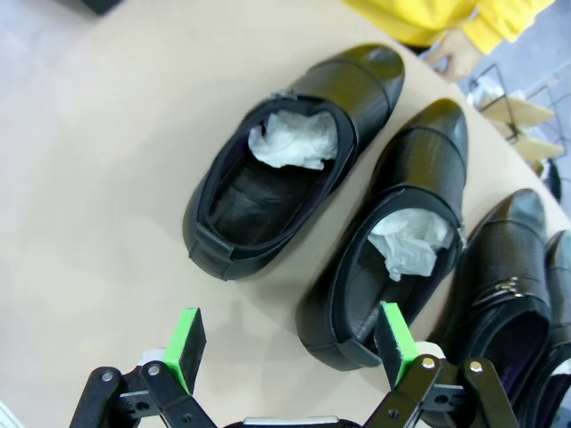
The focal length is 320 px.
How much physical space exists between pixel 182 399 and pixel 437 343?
0.905 ft

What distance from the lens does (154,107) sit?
0.901 feet

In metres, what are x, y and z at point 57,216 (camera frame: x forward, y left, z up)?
(0.247, 0.210, 0.004)

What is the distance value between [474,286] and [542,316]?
71mm

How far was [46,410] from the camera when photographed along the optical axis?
214 mm

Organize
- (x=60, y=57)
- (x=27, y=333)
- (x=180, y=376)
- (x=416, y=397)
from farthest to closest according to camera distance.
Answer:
1. (x=60, y=57)
2. (x=27, y=333)
3. (x=180, y=376)
4. (x=416, y=397)

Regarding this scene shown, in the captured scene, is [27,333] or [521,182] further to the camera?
[521,182]

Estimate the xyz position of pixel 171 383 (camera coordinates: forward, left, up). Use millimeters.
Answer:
(82, 33, -48)

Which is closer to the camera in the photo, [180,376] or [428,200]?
[180,376]

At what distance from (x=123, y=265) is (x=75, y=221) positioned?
2.49 inches

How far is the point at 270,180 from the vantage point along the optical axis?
0.210 meters

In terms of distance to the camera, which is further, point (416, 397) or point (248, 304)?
point (248, 304)

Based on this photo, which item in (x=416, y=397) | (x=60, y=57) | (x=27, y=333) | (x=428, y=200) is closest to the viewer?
(x=416, y=397)

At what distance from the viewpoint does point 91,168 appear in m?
0.258

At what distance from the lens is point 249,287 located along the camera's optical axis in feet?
0.865

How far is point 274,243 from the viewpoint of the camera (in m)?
0.183

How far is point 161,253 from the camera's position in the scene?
0.845 ft

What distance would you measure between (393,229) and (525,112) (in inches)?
54.59

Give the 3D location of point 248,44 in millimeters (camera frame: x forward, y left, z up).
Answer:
(298, 38, 181)

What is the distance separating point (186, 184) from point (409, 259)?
191 millimetres

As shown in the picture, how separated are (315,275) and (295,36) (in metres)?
0.247

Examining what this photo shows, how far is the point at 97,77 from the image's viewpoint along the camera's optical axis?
270mm

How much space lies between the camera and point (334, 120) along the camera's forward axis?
0.655 feet
